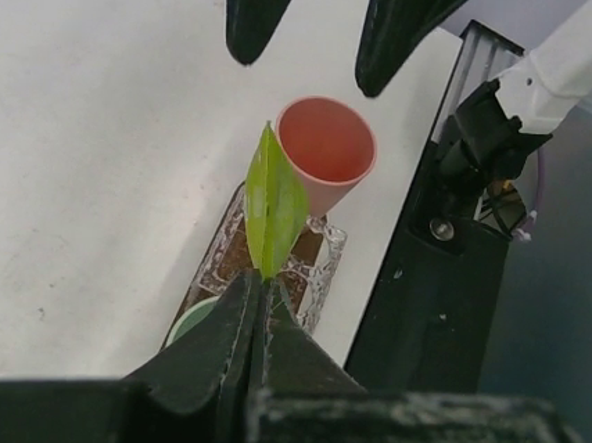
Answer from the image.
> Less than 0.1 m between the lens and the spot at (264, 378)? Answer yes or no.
Yes
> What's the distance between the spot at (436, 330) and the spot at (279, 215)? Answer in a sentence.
In the real scene, the spot at (436, 330) and the spot at (279, 215) are separated by 0.462 m, point to point.
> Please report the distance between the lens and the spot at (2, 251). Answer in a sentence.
The spot at (2, 251) is at a depth of 0.477 m.
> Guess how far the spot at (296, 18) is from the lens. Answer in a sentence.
From where the picture was taken, the spot at (296, 18) is about 0.730 m away.
